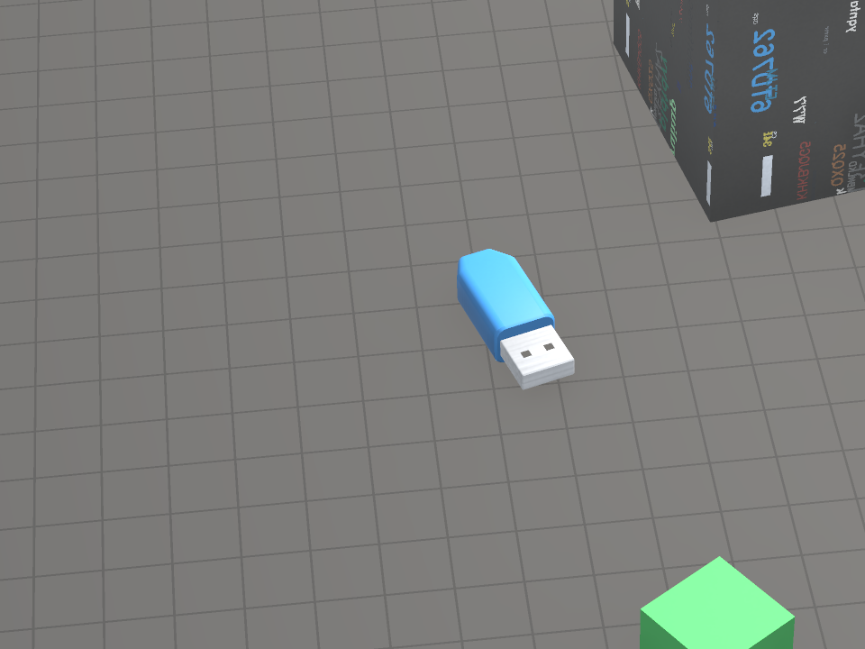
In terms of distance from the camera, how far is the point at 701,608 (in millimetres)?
542

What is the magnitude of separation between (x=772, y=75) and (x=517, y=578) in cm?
12.9

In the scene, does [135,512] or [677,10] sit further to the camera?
[677,10]

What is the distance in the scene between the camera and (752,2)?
61.4cm

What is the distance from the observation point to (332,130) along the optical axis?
2.240 feet

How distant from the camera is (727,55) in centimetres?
62.1

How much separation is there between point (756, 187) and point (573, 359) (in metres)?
0.068

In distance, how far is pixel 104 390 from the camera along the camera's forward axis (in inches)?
24.43

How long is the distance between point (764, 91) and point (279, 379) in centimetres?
12.2

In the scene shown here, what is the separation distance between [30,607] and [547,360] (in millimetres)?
120

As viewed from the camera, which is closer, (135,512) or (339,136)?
(135,512)

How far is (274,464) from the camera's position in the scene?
1.976 ft

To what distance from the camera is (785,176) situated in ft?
2.130

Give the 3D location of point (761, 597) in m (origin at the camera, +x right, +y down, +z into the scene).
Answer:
(0.061, 0.051, 0.543)

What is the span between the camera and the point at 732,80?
0.626 meters

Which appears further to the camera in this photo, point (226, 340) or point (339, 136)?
point (339, 136)

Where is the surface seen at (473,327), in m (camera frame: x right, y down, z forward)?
(0.009, 0.001, 0.631)
